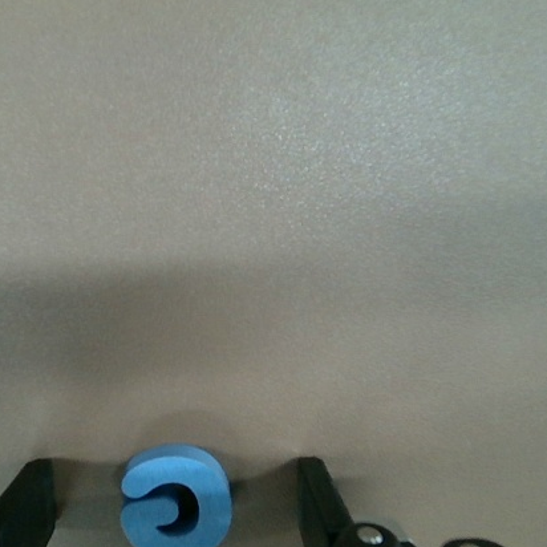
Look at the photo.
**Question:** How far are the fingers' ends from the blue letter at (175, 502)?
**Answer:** 2.1 cm.

